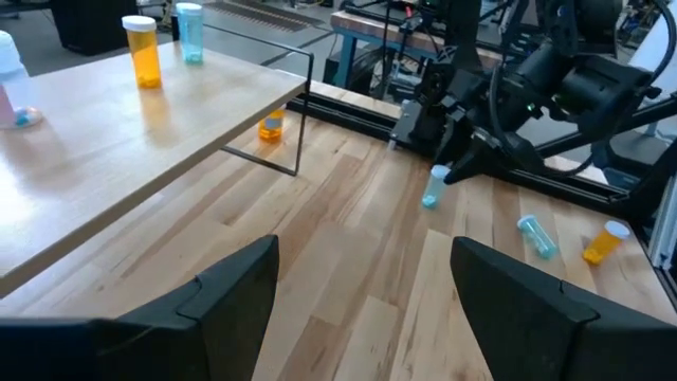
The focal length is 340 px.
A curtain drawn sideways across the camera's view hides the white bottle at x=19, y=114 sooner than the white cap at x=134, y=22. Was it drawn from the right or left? left
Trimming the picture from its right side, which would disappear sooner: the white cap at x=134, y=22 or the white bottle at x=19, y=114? the white cap
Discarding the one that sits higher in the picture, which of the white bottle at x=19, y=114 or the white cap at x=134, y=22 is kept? the white bottle
